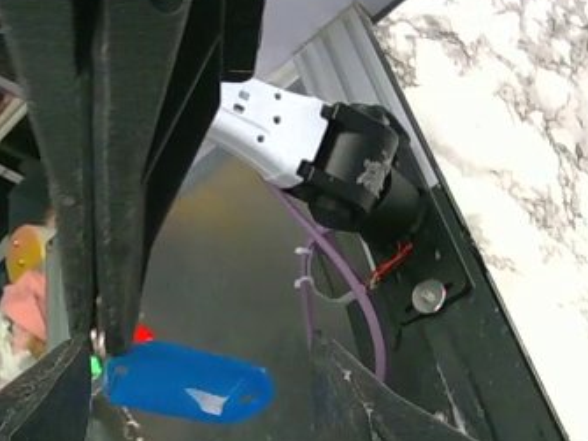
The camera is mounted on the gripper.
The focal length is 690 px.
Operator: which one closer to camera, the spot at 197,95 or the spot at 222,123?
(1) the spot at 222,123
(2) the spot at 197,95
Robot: (2)
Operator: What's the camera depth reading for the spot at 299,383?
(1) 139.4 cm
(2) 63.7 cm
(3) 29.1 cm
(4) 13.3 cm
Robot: (2)
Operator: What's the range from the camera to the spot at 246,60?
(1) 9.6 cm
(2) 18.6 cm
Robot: (2)
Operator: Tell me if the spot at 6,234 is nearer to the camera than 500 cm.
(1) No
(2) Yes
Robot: (2)
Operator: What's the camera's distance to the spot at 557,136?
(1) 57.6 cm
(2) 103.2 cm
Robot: (1)
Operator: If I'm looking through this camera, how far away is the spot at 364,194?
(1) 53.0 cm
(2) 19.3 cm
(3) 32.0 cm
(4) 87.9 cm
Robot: (1)
